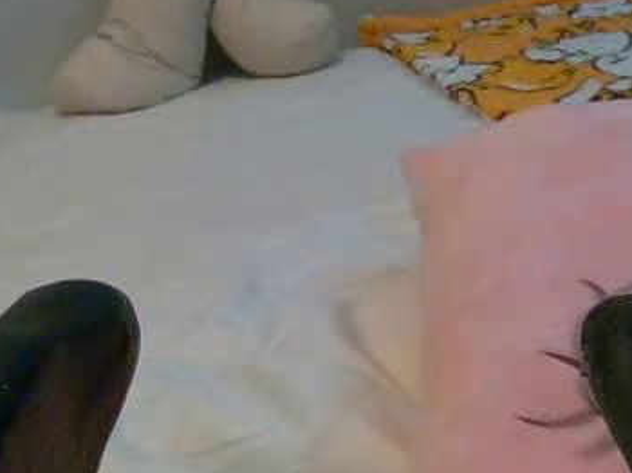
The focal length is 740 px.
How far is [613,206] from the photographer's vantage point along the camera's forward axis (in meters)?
0.304

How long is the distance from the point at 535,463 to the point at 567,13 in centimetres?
123.3

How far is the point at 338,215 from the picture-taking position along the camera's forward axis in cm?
68.5

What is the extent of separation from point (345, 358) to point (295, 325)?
0.062m

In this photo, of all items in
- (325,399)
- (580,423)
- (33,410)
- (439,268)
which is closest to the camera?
(33,410)

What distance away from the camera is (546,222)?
1.016 feet

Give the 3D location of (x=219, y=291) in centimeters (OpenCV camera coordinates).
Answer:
(-7.8, 4.4, 58.0)

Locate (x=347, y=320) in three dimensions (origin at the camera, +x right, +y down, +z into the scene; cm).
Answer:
(2.2, 5.9, 50.7)

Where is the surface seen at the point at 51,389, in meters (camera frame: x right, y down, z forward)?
(-0.027, 0.016, 0.074)

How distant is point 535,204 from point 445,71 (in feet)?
2.481

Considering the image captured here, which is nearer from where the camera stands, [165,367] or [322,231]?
[165,367]

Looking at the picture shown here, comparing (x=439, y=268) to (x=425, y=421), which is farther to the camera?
(x=439, y=268)

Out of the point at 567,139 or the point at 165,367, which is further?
the point at 165,367

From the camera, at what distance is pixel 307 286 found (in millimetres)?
566

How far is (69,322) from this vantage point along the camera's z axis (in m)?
0.085

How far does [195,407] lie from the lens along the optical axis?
1.455 ft

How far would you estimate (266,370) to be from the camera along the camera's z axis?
1.536 feet

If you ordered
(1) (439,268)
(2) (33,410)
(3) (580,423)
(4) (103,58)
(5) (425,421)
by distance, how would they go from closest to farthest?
(2) (33,410), (3) (580,423), (5) (425,421), (1) (439,268), (4) (103,58)

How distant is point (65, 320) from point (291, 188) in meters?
0.680

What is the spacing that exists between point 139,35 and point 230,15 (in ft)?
0.491

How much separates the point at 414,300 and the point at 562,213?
21.6 centimetres

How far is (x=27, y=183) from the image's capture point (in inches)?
35.34

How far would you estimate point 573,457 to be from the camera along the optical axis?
0.212 metres
